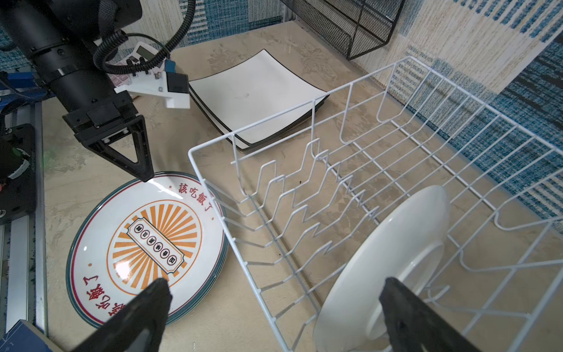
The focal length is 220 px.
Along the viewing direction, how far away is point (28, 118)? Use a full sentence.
From the lens, point (28, 118) is about 428mm away.

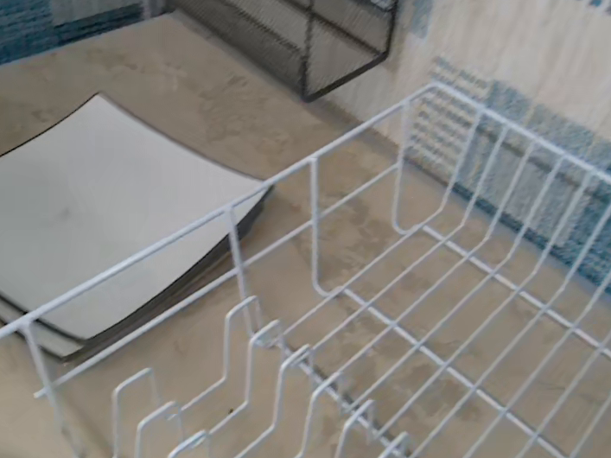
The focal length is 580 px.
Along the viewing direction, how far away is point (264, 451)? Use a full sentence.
From the lens, point (264, 451) is about 385mm away.

